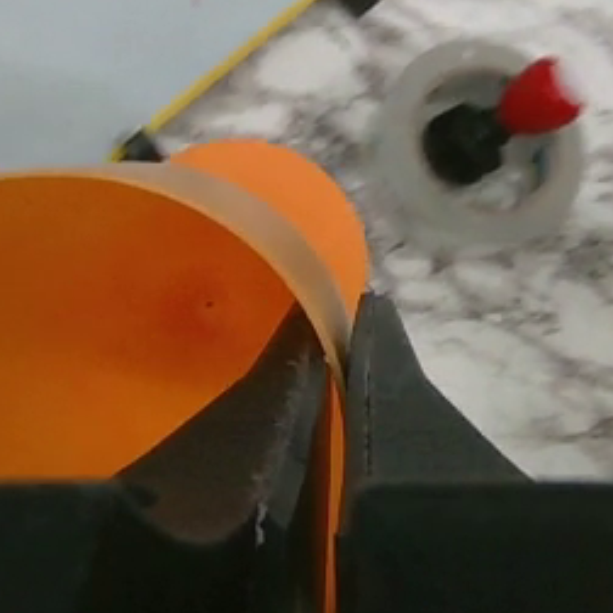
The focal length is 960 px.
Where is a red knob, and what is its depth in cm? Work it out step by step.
Location: (538, 103)
Opposite edges: (501, 125), (568, 81)
Size in the image = √((568 − 501)² + (125 − 81)²) = 80 px
True size ≈ 4.1 cm
Distance = focal length × true size / size in the image = 960 × 4.1 / 80 = 49.2 cm
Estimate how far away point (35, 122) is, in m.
0.401
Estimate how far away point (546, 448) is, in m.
0.492
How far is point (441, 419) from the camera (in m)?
0.094
